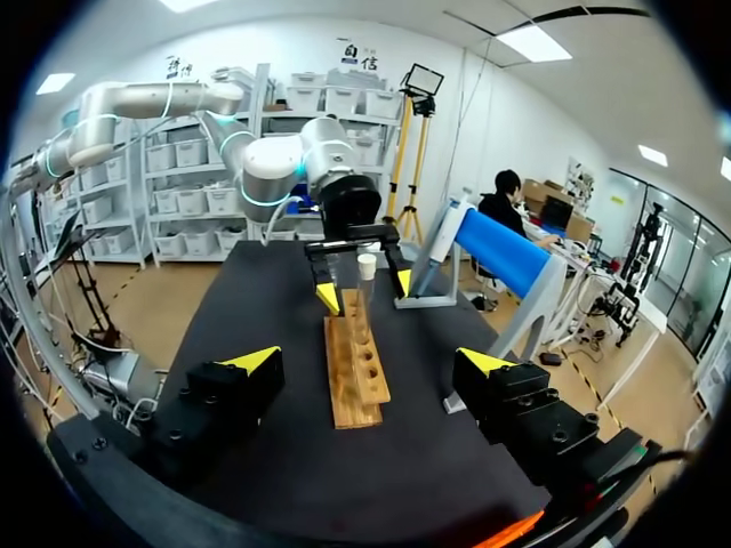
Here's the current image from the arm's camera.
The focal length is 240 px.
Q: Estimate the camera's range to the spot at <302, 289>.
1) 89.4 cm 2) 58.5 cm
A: 2
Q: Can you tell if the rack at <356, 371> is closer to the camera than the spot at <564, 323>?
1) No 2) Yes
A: 2
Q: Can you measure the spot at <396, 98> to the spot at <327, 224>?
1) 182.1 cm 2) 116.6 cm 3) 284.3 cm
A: 1
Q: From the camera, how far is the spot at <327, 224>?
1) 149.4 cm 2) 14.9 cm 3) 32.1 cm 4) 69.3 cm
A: 3
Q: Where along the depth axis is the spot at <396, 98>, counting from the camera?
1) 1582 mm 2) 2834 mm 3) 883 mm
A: 1
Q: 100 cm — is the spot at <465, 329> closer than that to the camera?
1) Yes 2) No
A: 1
